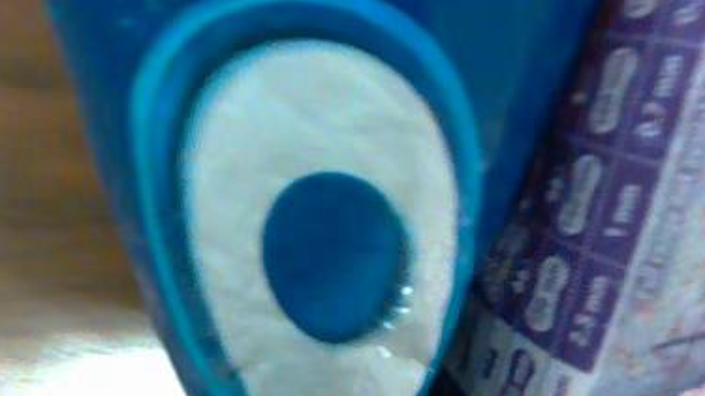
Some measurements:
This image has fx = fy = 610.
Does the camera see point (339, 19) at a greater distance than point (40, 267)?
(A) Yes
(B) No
B
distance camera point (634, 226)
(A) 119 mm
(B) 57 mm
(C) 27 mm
B
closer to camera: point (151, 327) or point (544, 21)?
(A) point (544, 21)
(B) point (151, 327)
A
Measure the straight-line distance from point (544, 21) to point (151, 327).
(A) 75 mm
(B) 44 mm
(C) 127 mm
A
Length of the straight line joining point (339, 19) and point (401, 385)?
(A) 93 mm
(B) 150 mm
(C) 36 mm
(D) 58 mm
C
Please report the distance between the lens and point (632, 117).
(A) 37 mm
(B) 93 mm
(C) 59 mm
C
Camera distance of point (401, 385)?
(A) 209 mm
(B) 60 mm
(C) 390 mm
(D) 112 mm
B
